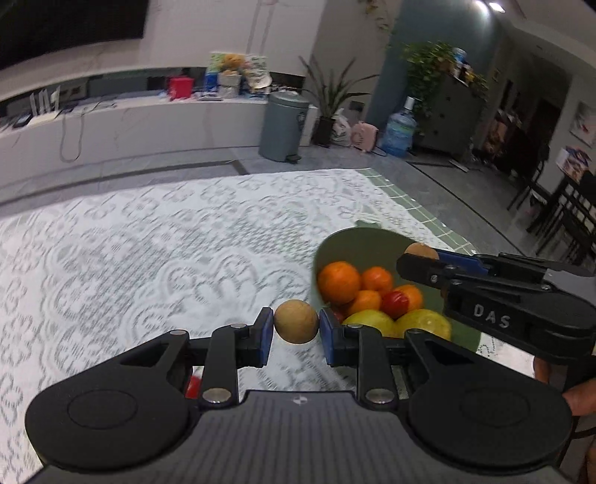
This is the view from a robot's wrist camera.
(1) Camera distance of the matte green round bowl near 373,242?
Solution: 342 millimeters.
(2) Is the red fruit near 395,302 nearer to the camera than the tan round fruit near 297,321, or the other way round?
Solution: The tan round fruit.
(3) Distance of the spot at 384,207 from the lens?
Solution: 576 millimeters.
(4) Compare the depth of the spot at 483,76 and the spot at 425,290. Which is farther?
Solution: The spot at 483,76.
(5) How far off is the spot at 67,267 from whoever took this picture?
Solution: 271 millimeters.
